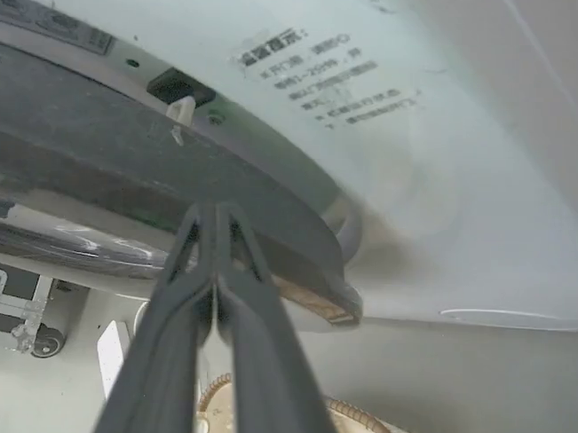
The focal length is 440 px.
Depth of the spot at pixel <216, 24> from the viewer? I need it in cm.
9.9 centimeters

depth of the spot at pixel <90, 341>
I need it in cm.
112.4 centimeters

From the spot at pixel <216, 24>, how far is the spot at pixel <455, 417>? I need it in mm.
530 millimeters

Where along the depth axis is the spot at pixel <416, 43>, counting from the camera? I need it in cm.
9.9 centimeters

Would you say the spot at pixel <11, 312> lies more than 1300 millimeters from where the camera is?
no

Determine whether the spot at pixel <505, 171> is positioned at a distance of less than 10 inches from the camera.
yes

